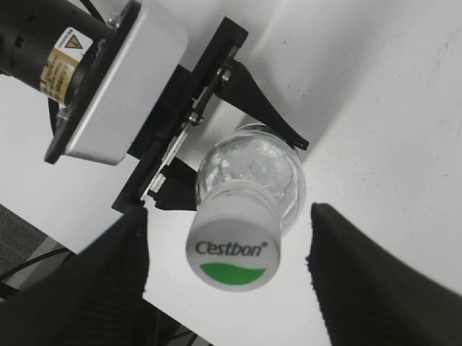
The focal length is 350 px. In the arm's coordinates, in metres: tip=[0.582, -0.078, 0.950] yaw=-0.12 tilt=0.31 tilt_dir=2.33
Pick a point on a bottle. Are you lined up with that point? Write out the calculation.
Bottle: pixel (250, 187)
Spot straight below the gripper: (229, 233)
Error right in the picture ≈ 0.006 m
Error up in the picture ≈ 0.013 m
Picture right, in the arm's axes = (cos(yaw), sin(yaw)) = (cos(-0.12), sin(-0.12)) = (0.993, -0.120)
Picture up, in the arm's axes = (-sin(yaw), cos(yaw)) = (0.120, 0.993)
Move = error right × picture right + error up × picture up = 0.006 × (0.993, -0.120) + 0.013 × (0.120, 0.993) = (0.008, 0.012) m
Target = tip + move = (0.582, -0.078) + (0.008, 0.012) = (0.590, -0.066) m
Length of the move = √(0.008² + 0.012²) = 0.014 m
Lined up (within 0.02 m)? 0.014 < 0.02, so yes
